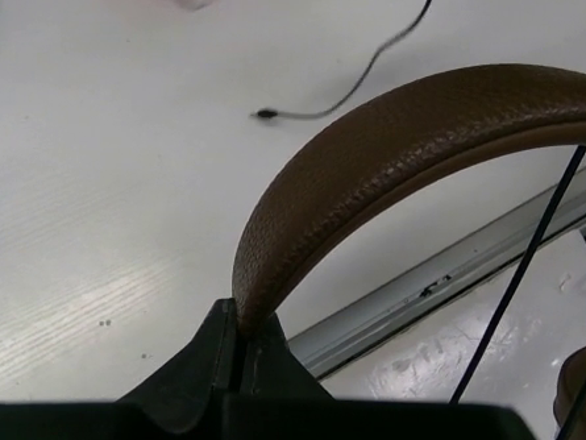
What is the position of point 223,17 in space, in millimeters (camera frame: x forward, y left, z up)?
(466, 62, 178)

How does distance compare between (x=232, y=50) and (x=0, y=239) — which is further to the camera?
(x=232, y=50)

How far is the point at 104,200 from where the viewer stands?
41.4 cm

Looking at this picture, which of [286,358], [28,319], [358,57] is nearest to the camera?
[286,358]

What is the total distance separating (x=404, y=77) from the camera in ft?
1.621

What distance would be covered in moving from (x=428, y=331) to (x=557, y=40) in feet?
1.067

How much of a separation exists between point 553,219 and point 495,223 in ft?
0.200

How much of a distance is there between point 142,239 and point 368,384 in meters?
0.221

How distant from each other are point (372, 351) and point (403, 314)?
0.044m

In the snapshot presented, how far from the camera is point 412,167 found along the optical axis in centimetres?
10.1

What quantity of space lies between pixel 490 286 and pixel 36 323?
1.262 ft

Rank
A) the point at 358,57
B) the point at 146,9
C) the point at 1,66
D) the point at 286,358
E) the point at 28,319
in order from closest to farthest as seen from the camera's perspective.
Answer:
the point at 286,358, the point at 28,319, the point at 1,66, the point at 146,9, the point at 358,57

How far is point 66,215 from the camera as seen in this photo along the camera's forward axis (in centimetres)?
40.5

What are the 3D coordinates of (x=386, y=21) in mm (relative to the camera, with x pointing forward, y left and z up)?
(501, -87, 184)

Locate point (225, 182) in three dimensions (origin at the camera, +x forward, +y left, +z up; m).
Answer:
(0.438, 0.057, 0.031)

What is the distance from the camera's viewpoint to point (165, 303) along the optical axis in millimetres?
409

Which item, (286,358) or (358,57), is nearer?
(286,358)

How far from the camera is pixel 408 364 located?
1.429 feet

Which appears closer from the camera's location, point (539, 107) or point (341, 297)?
point (539, 107)

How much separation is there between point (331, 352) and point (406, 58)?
0.279m

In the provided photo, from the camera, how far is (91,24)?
0.440 m

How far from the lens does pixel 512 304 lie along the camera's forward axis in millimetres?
466

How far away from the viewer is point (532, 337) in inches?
18.27
